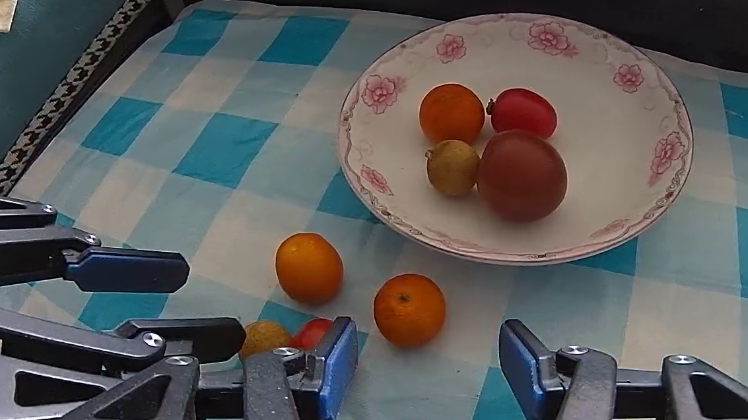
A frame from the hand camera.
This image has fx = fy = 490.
### Tell me the width of the dark reddish fruit at (521, 170) in the real world. Answer in a sentence.
The real-world width of the dark reddish fruit at (521, 170) is close to 3.9cm.

### Who's closer to the camera, the dark reddish fruit at (521, 170) or the blue checked cloth at (202, 152)? Answer in a sentence.
Between the blue checked cloth at (202, 152) and the dark reddish fruit at (521, 170), the nearer to the camera turns out to be the dark reddish fruit.

